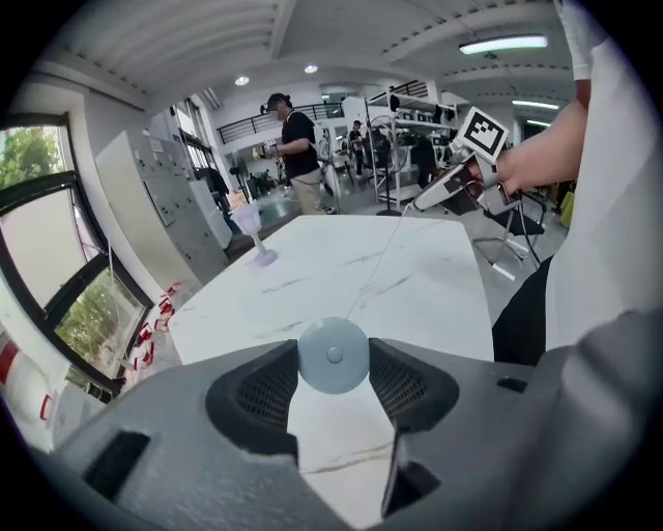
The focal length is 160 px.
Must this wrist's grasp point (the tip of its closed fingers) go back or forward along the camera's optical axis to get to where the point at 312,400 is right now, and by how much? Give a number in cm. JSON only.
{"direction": "forward", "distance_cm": 5.7}

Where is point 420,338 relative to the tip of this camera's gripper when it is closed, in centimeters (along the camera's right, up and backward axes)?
(12.6, -5.9, -9.5)

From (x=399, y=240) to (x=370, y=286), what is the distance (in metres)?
0.20

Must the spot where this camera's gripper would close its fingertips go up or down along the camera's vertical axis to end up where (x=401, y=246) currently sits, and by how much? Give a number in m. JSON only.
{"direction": "up", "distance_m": 0.101}

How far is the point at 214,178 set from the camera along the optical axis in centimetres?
281.7

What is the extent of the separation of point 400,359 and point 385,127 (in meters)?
3.03

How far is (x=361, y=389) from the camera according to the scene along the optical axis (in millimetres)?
169

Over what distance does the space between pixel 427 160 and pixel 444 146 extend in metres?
0.97

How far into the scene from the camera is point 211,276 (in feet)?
4.77

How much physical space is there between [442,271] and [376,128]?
10.012 ft

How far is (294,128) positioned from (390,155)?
1.92 m

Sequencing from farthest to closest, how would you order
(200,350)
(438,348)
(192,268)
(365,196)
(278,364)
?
(365,196), (192,268), (200,350), (438,348), (278,364)

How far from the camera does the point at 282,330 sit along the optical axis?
0.879ft

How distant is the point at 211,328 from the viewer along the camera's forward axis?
29.5 cm

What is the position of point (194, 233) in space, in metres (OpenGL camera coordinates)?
(-1.447, 0.320, -1.333)

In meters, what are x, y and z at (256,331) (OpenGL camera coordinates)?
(-0.145, -0.131, -0.274)

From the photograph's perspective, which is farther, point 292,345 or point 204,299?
point 204,299

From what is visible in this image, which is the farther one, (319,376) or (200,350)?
(200,350)

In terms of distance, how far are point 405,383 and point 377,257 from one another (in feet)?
1.11

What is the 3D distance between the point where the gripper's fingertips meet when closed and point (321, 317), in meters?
0.17

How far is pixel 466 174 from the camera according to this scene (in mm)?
178

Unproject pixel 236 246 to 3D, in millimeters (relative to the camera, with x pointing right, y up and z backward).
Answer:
(-1449, 273, -2190)

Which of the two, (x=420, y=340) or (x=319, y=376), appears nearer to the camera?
(x=319, y=376)

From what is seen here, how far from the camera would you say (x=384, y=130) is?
2.03 meters

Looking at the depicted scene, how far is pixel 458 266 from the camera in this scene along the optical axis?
0.30 metres

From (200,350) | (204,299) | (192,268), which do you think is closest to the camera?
(200,350)

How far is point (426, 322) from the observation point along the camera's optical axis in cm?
22.3
